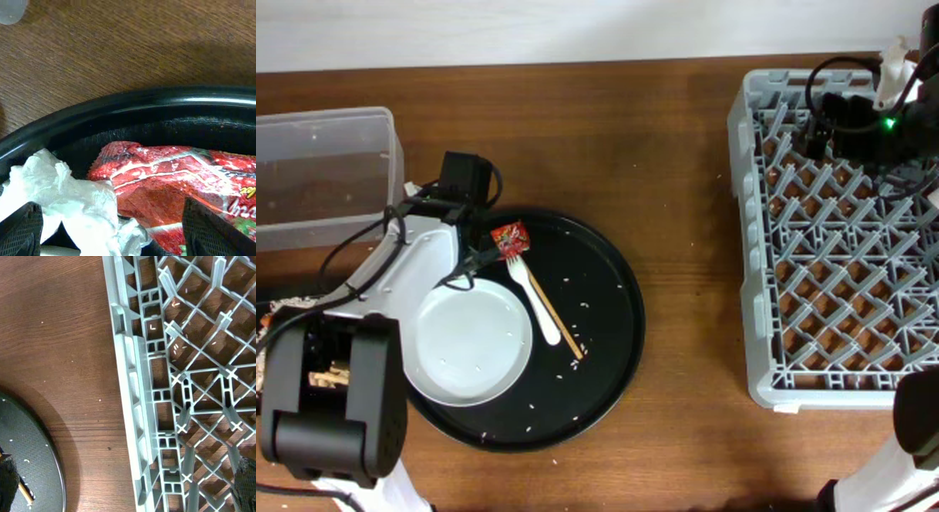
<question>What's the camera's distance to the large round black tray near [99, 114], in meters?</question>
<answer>0.105 metres or so.</answer>
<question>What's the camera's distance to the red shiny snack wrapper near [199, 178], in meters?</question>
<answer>0.111 metres or so.</answer>
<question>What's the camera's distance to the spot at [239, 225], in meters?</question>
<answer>0.111 metres or so.</answer>
